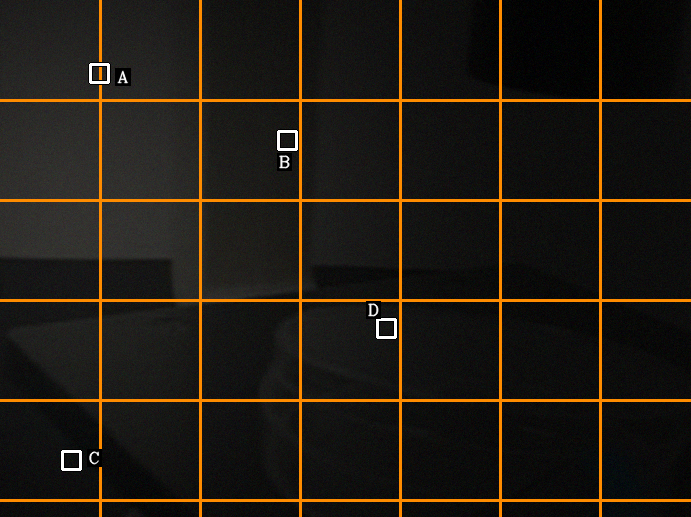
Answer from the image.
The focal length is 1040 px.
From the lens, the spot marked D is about 24.6 cm away.
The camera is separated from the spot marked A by 98.9 cm.
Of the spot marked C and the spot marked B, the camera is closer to the spot marked B.
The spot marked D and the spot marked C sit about 42.2 cm from each other.
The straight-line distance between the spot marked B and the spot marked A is 67.5 cm.
